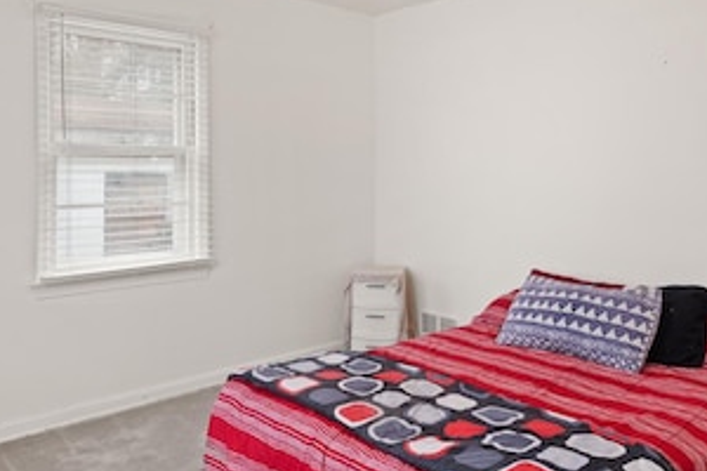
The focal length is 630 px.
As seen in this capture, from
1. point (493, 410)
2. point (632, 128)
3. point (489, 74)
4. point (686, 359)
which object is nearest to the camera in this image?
point (493, 410)

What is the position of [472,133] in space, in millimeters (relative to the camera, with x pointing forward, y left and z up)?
(3950, -738, 650)

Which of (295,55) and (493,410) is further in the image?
(295,55)

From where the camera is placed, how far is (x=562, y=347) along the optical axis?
2822mm

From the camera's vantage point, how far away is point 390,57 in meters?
4.41

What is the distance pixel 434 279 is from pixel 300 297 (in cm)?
91

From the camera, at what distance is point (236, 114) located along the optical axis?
12.4 feet

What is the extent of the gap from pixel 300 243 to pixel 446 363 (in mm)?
1773

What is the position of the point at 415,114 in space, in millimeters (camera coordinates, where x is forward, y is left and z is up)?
(4274, -418, 836)

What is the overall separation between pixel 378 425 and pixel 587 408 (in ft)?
2.45

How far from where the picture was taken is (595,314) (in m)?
2.83

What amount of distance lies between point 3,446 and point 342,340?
2186 millimetres

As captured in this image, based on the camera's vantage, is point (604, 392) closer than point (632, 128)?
Yes

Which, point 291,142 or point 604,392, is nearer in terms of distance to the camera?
point 604,392

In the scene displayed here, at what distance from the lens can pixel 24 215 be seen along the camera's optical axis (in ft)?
9.88

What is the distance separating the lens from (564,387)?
2405 millimetres

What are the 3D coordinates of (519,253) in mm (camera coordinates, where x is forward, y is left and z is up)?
(3757, -971, -96)

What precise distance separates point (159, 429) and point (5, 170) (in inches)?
58.1

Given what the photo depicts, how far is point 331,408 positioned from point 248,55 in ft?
8.08

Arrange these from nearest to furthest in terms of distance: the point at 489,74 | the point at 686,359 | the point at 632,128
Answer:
the point at 686,359 < the point at 632,128 < the point at 489,74

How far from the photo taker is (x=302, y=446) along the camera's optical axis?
6.63 feet

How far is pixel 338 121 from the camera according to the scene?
4.31 meters

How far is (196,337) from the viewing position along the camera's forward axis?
12.1 feet
